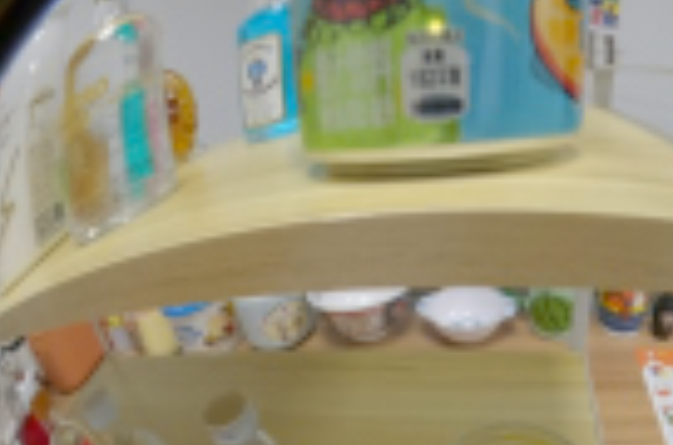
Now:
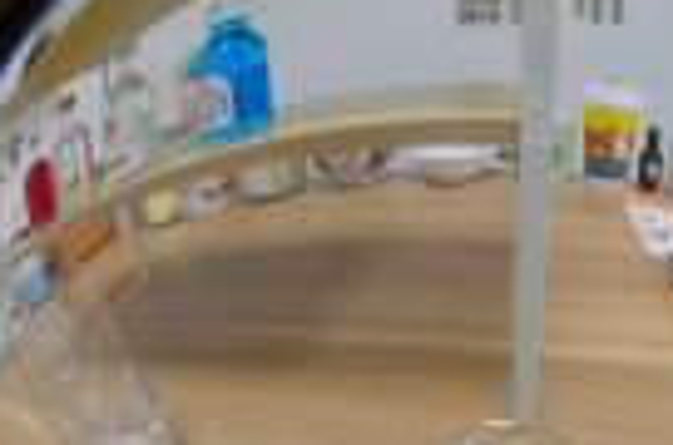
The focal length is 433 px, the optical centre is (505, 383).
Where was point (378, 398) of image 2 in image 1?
out of view
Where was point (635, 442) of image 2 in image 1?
out of view
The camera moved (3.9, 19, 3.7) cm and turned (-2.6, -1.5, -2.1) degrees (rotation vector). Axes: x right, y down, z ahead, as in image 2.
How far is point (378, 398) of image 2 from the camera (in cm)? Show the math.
Match in image 1: out of view, so can't triangulate
Depth by eye ≈ 25.1 cm
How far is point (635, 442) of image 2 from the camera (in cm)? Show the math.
Match in image 1: out of view, so can't triangulate
Depth by eye ≈ 23.0 cm
